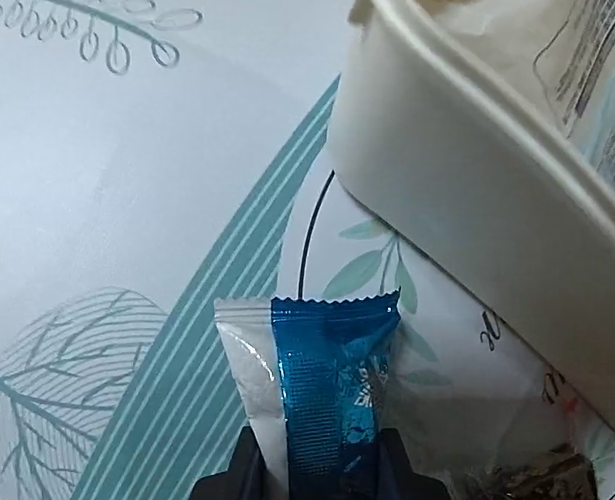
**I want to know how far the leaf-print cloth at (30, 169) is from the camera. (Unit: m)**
Around 0.124 meters.

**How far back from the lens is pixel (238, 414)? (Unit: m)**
Around 0.122 meters.

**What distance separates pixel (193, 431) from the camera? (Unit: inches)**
Around 4.7 inches.

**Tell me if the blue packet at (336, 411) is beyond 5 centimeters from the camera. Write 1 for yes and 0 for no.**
1

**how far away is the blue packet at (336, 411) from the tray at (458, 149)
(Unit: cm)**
Around 6.5 centimeters.

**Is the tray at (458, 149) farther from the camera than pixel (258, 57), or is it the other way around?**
Pixel (258, 57).

